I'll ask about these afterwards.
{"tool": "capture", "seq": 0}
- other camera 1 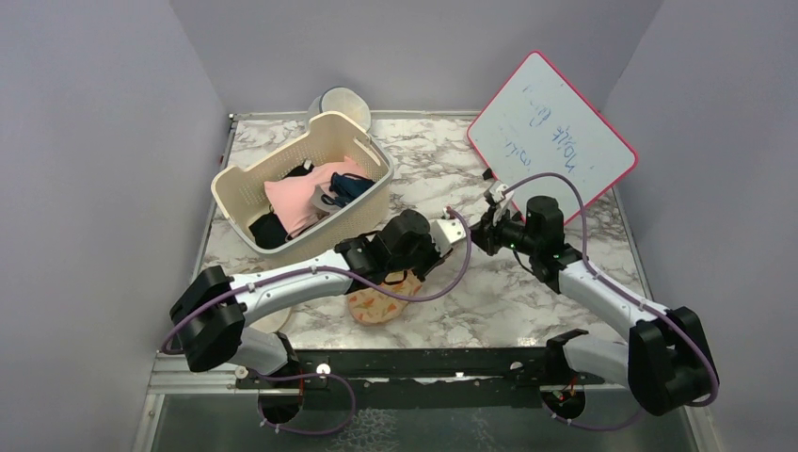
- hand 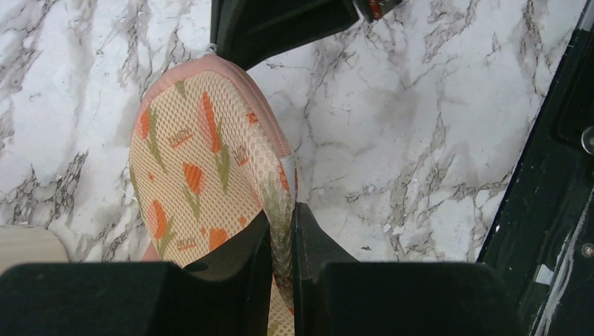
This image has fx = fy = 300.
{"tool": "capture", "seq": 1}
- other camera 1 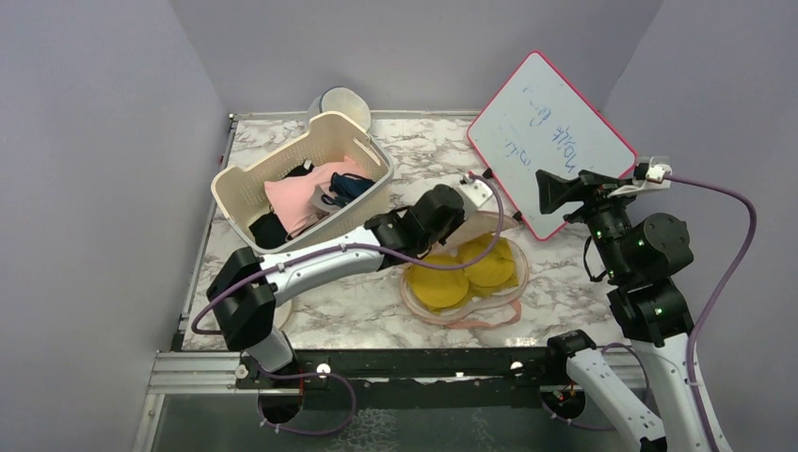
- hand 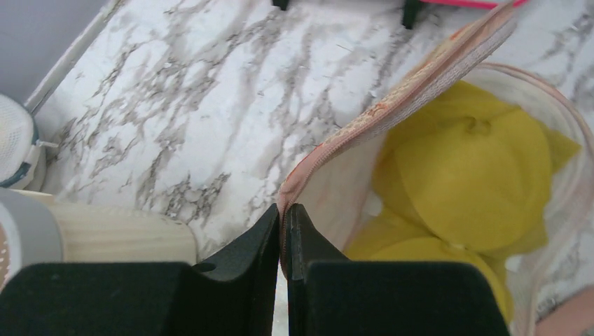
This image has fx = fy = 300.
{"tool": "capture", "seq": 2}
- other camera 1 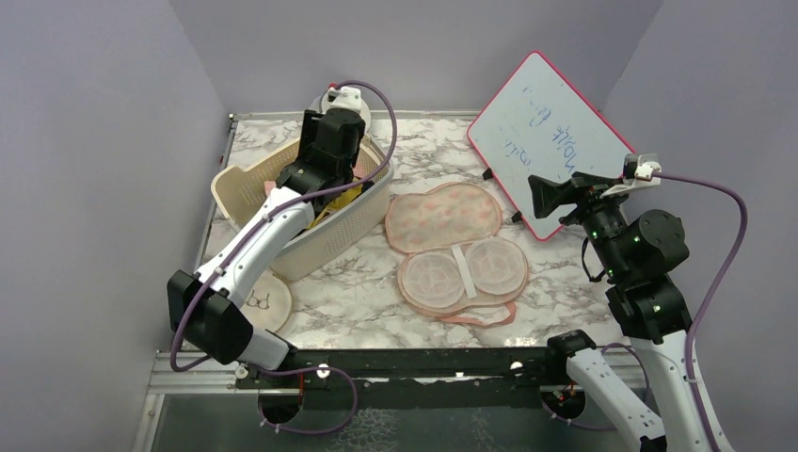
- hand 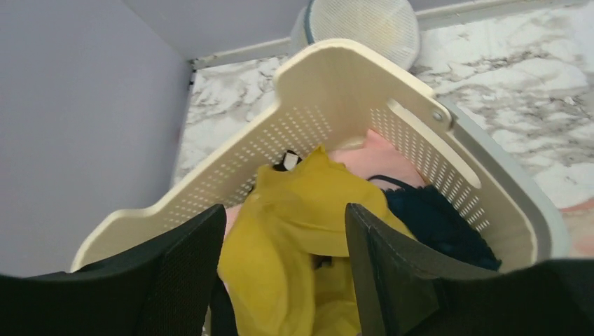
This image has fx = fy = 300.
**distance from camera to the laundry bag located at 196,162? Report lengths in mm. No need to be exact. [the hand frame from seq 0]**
172 millimeters

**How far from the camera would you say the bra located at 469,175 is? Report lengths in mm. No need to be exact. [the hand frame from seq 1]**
257 millimeters

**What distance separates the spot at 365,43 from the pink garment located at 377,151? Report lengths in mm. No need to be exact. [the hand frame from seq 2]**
152 millimeters

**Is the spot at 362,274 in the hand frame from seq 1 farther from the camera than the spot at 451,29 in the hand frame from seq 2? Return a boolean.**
false

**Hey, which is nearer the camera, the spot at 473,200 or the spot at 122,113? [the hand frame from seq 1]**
the spot at 473,200

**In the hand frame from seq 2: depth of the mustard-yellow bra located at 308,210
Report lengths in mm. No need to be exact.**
278 millimeters

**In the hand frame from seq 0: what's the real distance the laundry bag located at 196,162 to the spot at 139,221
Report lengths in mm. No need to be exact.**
157 millimeters

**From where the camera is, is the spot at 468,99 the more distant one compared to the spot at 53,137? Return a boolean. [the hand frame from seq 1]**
false

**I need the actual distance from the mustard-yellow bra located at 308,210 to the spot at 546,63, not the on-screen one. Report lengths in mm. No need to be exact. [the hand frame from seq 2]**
380 millimeters

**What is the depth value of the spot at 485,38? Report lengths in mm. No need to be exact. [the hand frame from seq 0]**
289 millimeters

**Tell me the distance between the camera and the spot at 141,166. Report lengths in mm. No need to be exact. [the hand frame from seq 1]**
400 millimeters

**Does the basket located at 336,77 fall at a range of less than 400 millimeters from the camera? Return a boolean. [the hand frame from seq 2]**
true

